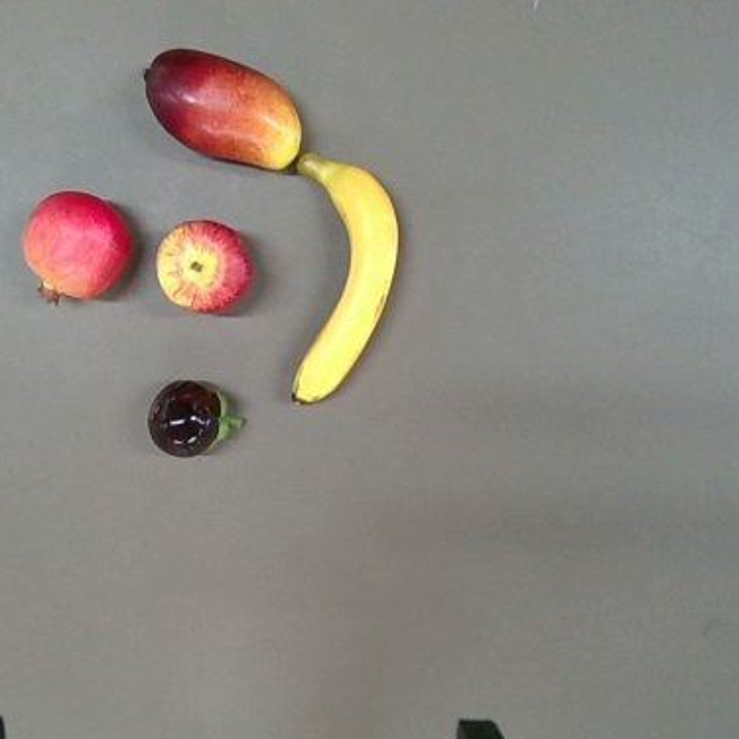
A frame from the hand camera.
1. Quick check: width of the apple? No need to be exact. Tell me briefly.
roughly 7 cm
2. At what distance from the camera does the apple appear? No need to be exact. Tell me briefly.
56 cm or so.
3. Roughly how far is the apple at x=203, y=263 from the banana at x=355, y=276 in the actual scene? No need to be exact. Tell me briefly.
approx 12 cm
